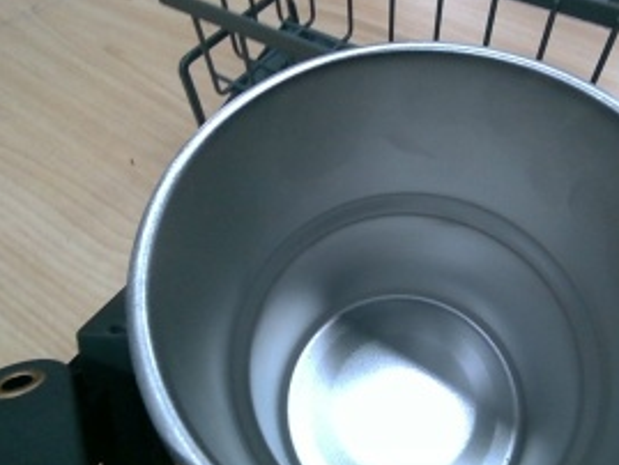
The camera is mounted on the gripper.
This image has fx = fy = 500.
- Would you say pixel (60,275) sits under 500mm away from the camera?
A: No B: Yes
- B
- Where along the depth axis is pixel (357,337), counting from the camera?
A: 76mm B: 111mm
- B
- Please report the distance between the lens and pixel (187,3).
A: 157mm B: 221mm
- B
